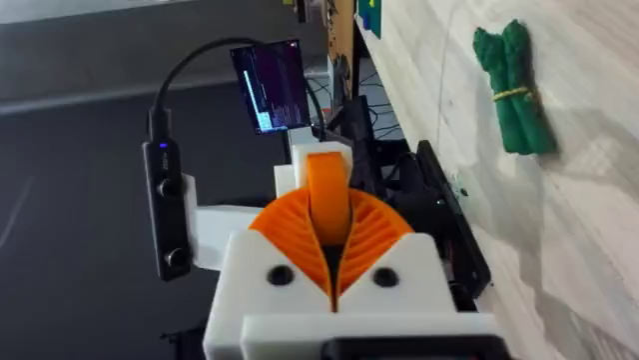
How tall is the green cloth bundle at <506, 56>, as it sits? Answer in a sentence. It's 30 mm tall.
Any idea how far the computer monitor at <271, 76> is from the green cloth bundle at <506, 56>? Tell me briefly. About 1988 mm, straight-line.
